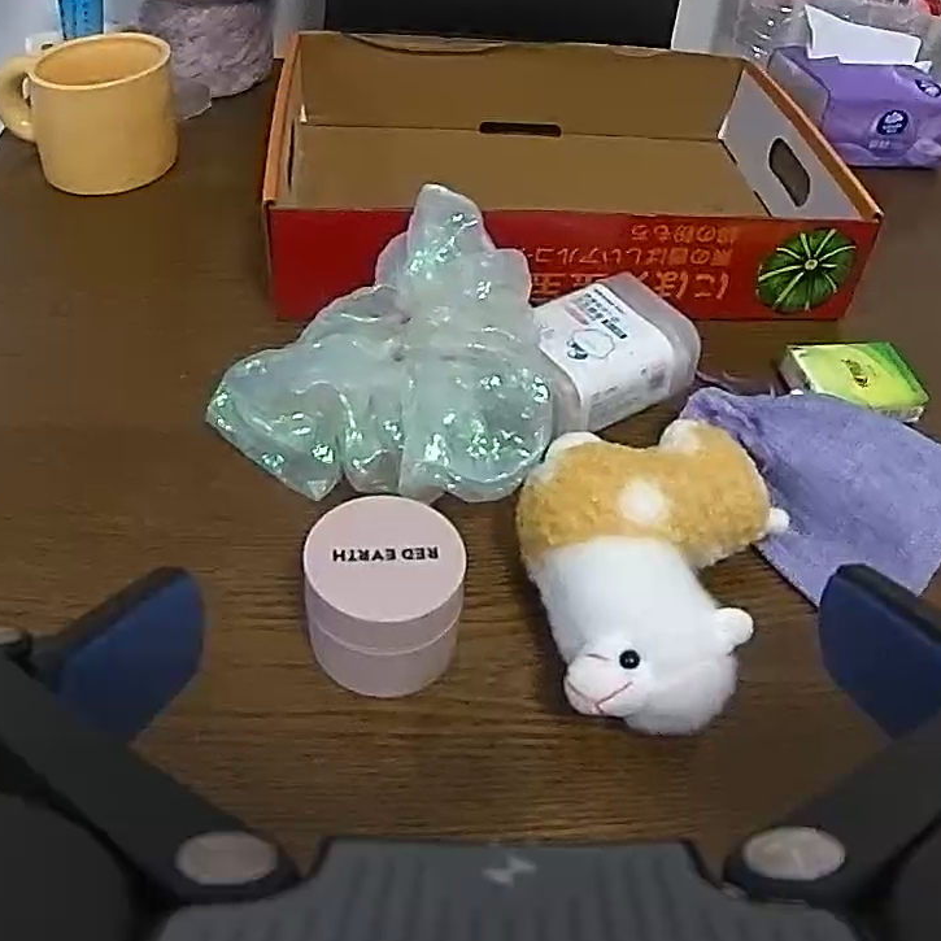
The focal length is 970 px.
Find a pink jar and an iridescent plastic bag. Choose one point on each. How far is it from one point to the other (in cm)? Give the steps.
Pink jar: pixel (384, 596), depth: about 30.7 cm
Iridescent plastic bag: pixel (395, 375), depth: about 37.8 cm
Difference across the image: about 6.9 cm
Depth difference = 37.8 - 30.7 = 7.1 cm
Distance = sqrt(difference across the image^2 + depth difference^2) = sqrt(6.9^2 + 7.1^2) = 9.9 cm
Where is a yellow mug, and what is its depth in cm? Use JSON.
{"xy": [103, 116], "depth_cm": 54.1}
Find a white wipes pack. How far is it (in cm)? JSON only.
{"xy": [622, 349], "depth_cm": 43.6}
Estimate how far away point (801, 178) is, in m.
0.594
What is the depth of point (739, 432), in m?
0.417
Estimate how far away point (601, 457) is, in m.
0.356
